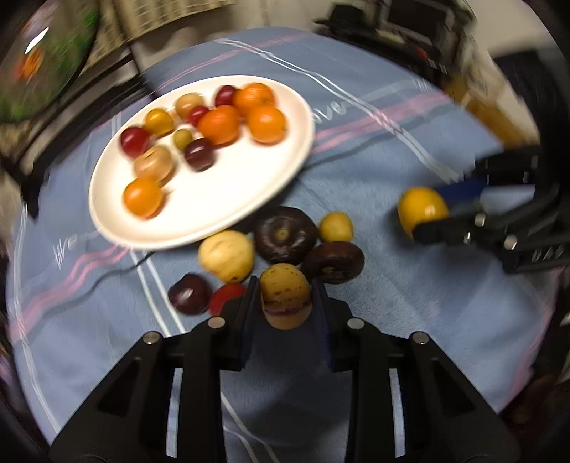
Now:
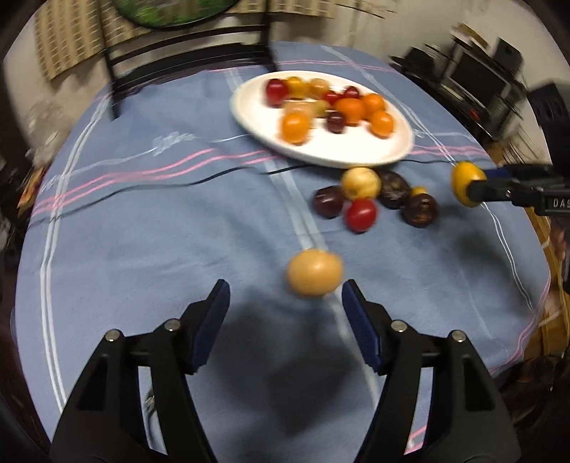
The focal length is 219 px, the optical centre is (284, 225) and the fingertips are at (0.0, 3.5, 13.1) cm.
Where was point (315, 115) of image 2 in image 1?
[178, 152]
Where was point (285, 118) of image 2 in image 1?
[125, 193]
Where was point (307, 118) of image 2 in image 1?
[154, 176]
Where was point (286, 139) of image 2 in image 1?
[139, 215]
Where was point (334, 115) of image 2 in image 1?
[194, 148]
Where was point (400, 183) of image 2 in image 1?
[292, 226]
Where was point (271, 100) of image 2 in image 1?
[132, 156]
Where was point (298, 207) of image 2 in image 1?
[163, 309]
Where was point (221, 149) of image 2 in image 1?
[93, 251]
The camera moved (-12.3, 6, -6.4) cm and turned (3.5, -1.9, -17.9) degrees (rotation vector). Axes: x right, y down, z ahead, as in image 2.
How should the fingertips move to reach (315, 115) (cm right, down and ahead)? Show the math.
Match in image 1: (178, 152)
Lens distortion: too large to triangulate
Estimated depth ≈ 25.6 cm
Right of the camera ≈ 4.0 cm
Down from the camera ≈ -14.3 cm
Offset = (right, down, depth) - fingertips = (4.0, -14.3, 25.6) - (0.0, 3.5, 13.1) = (4.0, -17.8, 12.5) cm
Between the fingers? no
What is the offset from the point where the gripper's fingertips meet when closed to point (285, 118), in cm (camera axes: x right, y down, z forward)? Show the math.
Match in image 1: (125, 193)
Lens distortion: too large to triangulate
Estimated depth ≈ 22.7 cm
Right of the camera ≈ 0.0 cm
Down from the camera ≈ -12.2 cm
Offset = (right, down, depth) - fingertips = (0.0, -12.2, 22.7) - (0.0, 3.5, 13.1) = (0.0, -15.7, 9.6) cm
Between the fingers? no
